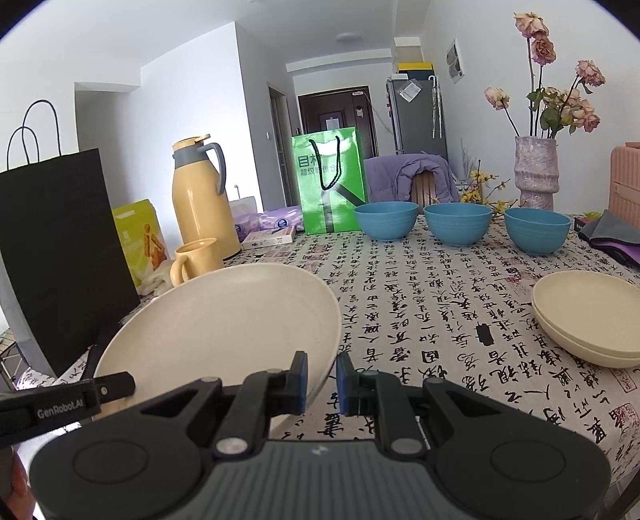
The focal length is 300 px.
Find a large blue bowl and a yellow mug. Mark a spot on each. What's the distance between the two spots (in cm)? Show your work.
Large blue bowl: at (383, 221), depth ≈ 60.5 cm
Yellow mug: at (199, 257), depth ≈ 54.5 cm
Difference across the image ≈ 37.8 cm
Depth difference = 60.5 − 54.5 = 6.0 cm
Straight-line distance = √(difference across the image² + depth difference²) = √(37.8² + 6.0²) = 38.3 cm
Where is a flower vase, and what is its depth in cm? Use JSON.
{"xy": [536, 154], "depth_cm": 56.1}
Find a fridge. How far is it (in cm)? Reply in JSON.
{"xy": [419, 120], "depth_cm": 276.7}
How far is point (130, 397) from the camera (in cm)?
15.8
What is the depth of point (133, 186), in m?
3.12
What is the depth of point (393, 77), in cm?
259.5
